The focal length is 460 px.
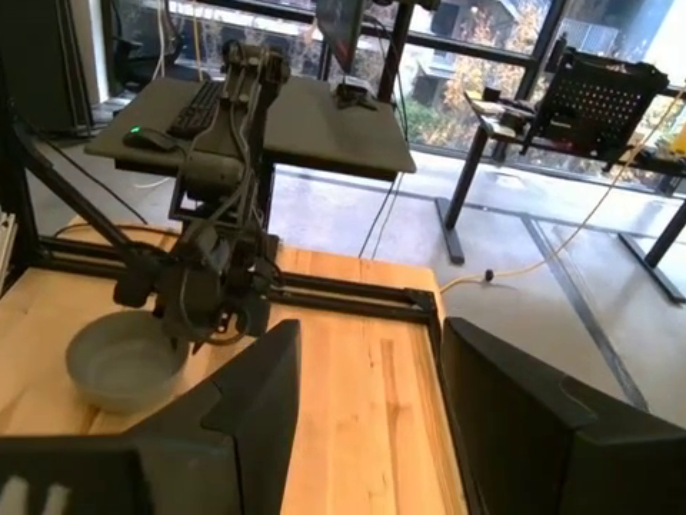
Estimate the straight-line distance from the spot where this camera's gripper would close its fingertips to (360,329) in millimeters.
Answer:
756

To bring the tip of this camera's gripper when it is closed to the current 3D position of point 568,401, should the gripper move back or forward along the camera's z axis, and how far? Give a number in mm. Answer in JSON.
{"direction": "back", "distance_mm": 43}

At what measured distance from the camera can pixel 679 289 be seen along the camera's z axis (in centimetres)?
325.1

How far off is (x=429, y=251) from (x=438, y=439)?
236.0 cm

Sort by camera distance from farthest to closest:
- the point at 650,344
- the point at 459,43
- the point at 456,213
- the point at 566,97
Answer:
1. the point at 459,43
2. the point at 456,213
3. the point at 650,344
4. the point at 566,97

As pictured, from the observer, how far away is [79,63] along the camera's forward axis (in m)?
2.94

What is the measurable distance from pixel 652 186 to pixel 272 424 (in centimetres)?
587.3

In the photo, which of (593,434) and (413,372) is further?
(413,372)

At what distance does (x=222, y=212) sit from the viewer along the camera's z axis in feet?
1.62

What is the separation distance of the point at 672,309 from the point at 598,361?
1.02 m

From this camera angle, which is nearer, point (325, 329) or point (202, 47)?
point (325, 329)

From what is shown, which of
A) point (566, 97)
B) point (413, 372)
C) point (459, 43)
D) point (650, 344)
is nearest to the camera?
point (413, 372)

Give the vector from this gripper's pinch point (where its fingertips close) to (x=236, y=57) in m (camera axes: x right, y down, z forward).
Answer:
(-0.144, -0.272, 0.473)

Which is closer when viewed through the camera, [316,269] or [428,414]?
[428,414]

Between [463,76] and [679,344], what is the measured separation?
261.2 cm

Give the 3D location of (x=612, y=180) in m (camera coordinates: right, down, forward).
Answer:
(2.671, -0.760, 4.620)

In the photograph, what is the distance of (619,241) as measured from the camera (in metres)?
3.76

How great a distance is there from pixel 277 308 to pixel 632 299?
2.96 metres

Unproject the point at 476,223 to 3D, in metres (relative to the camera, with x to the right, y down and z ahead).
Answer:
(1.002, -0.253, 3.499)

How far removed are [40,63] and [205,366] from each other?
9.799 feet

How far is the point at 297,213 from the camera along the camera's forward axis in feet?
9.91

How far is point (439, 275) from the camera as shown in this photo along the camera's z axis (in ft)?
9.13

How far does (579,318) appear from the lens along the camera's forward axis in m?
2.73

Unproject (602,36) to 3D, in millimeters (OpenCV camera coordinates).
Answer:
(2144, -1829, 3842)

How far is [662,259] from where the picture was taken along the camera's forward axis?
3600 mm

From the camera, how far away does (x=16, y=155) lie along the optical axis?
2.225ft

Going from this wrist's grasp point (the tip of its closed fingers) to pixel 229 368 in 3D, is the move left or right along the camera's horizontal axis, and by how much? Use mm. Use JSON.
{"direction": "left", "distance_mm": 27}
